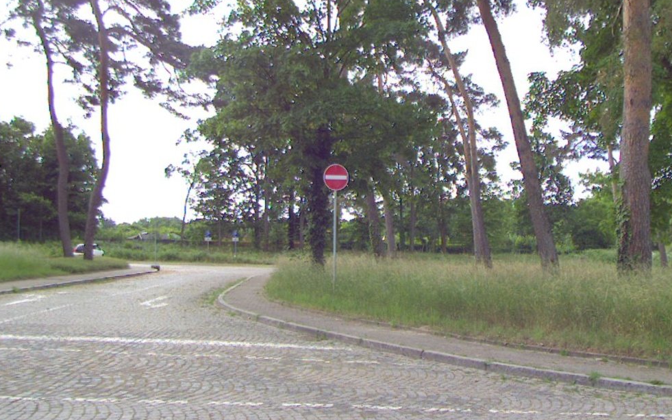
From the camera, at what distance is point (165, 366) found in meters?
8.33

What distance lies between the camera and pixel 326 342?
11123 mm

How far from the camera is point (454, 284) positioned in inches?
509

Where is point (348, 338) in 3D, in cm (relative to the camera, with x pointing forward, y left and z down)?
(1158, -21, 215)

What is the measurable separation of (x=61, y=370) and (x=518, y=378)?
5.61m

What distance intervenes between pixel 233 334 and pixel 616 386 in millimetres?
6208

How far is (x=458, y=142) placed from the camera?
5106 centimetres

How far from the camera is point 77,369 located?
7.91 m

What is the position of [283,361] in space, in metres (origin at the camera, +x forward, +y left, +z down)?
(9.04, 0.72, 1.97)

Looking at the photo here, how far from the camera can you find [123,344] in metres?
9.78

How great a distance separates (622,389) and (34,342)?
8.03 meters

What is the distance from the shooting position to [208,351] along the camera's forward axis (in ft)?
31.7

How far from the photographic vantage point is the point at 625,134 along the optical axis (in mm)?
14241

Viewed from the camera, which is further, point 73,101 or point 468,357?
point 73,101

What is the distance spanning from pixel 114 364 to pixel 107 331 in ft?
10.2

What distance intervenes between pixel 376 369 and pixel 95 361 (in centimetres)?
357

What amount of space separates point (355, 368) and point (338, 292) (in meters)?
6.69

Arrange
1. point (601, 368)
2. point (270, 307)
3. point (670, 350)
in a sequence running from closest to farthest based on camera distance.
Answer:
point (601, 368), point (670, 350), point (270, 307)

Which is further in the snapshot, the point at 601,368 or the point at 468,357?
the point at 468,357

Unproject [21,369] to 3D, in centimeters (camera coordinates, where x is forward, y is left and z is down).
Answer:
(771, 363, 177)

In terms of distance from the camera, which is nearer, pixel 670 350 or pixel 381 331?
pixel 670 350

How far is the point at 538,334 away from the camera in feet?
34.7

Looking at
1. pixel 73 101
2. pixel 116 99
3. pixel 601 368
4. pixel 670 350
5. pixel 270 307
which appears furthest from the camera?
pixel 116 99
